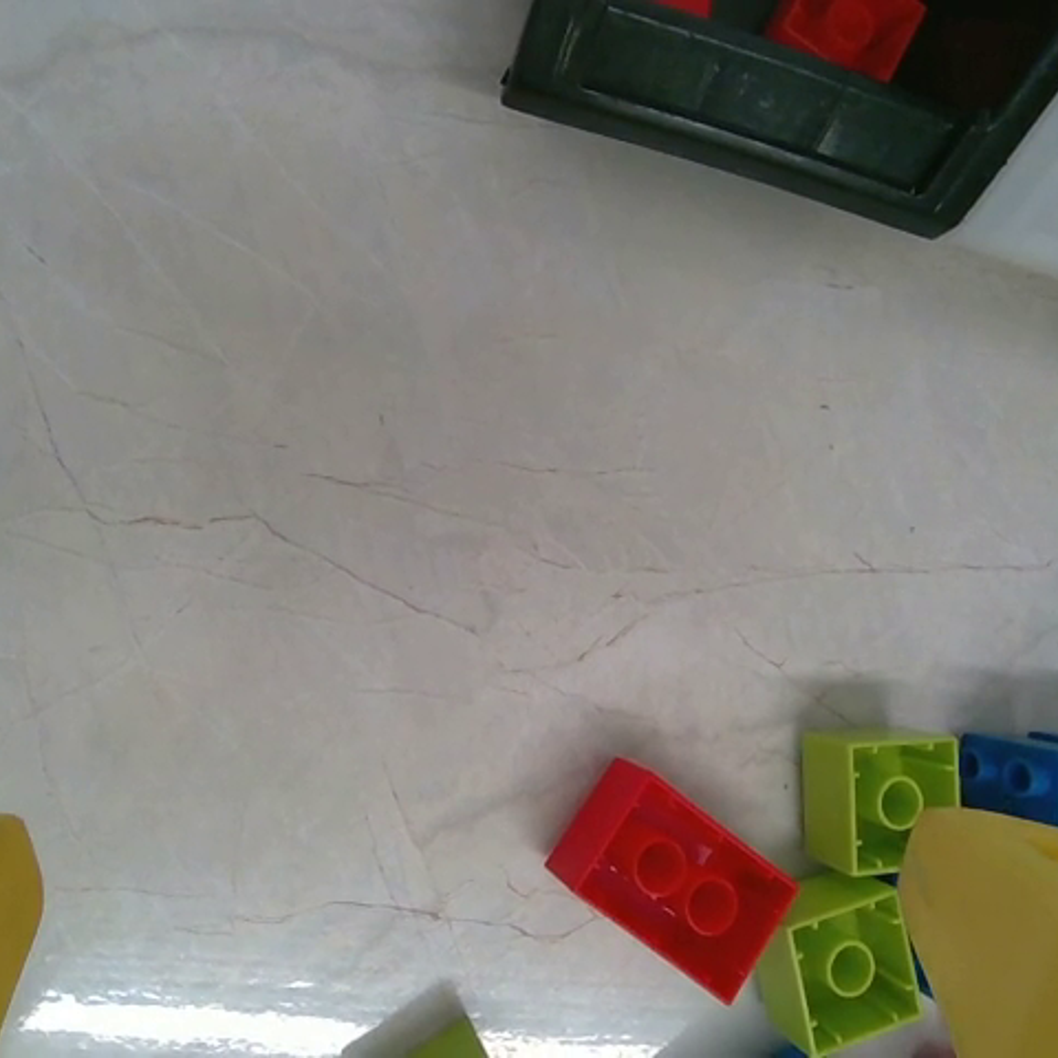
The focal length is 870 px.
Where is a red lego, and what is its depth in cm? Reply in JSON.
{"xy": [638, 854], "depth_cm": 19.3}
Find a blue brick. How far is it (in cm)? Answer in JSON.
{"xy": [1034, 781], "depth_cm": 21.5}
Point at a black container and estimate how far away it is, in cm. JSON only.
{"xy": [638, 71], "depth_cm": 19.1}
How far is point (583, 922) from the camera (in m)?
0.21
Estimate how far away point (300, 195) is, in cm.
20.9
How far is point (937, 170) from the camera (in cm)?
20.6
